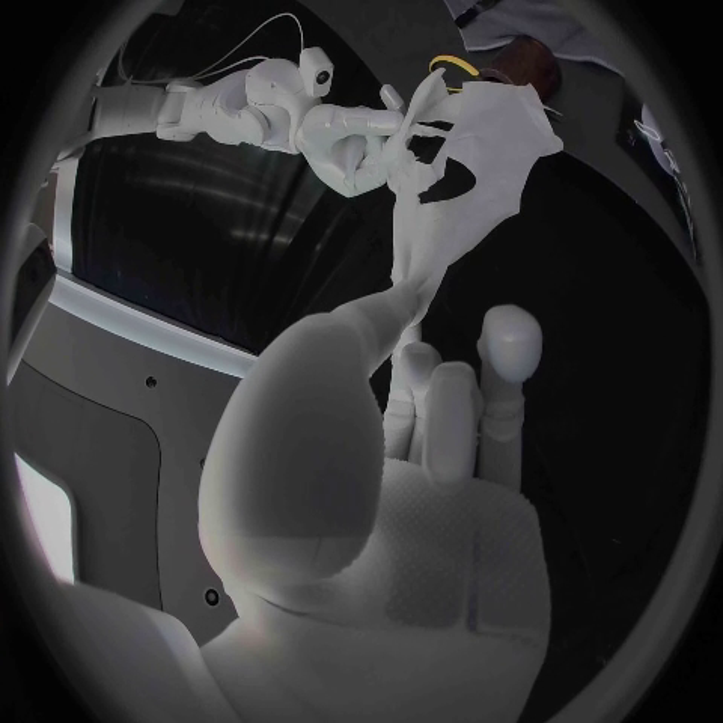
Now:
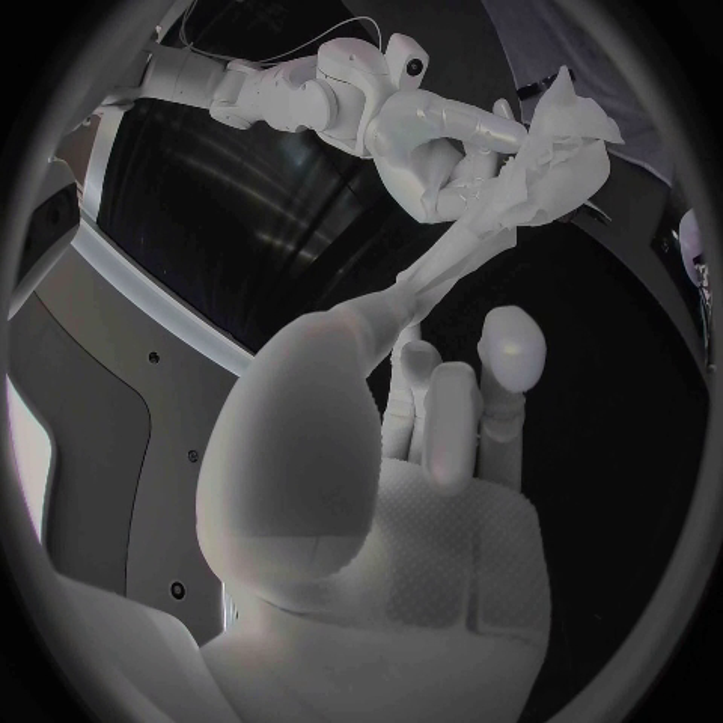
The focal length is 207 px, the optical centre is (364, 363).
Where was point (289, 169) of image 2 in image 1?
[250, 157]
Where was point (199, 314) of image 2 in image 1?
[187, 327]
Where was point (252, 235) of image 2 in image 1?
[225, 235]
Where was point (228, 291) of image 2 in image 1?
[211, 296]
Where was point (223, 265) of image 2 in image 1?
[202, 273]
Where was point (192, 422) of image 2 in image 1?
[198, 433]
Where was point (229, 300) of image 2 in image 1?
[214, 305]
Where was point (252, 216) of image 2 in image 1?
[221, 216]
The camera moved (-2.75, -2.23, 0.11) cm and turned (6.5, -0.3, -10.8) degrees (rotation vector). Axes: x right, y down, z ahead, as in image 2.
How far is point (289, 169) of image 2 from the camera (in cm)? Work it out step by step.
Match in image 1: (250, 157)
Lens distortion: too large to triangulate
Depth: about 82.6 cm
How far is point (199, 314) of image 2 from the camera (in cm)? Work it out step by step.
Match in image 1: (187, 327)
Lens distortion: too large to triangulate
Depth: about 109.1 cm
